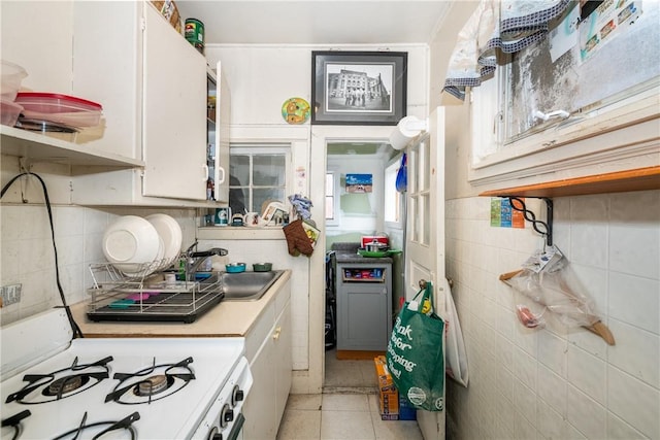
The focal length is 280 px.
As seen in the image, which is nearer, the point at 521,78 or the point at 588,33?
the point at 588,33

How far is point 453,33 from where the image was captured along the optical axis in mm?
1604

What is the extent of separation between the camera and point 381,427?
5.78ft

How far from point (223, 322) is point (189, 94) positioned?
3.78 feet

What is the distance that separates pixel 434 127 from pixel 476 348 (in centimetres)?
109

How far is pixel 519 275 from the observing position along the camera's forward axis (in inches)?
36.7

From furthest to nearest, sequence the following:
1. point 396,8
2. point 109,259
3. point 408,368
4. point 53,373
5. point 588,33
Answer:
point 396,8
point 408,368
point 109,259
point 53,373
point 588,33

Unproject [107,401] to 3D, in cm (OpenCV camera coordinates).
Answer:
(-56, 46, 71)

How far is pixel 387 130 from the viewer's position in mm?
2086

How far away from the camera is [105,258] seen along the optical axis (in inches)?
48.9

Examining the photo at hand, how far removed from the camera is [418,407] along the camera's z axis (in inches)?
53.1

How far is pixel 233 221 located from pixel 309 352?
1.15 metres

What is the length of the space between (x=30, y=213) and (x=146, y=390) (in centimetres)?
75

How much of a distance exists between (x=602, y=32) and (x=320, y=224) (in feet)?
5.48

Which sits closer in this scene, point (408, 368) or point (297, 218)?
point (408, 368)

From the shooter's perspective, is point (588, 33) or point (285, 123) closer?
point (588, 33)

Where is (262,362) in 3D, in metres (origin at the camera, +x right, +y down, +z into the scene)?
(-0.31, 0.64, 1.27)

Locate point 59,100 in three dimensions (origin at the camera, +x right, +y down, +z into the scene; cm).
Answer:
(-77, -34, 80)

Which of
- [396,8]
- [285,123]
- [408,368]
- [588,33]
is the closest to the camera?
[588,33]

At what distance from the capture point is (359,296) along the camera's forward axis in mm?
2697

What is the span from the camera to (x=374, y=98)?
2092 millimetres

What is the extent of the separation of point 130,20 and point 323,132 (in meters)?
1.24

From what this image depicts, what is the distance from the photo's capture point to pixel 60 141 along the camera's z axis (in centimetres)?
76
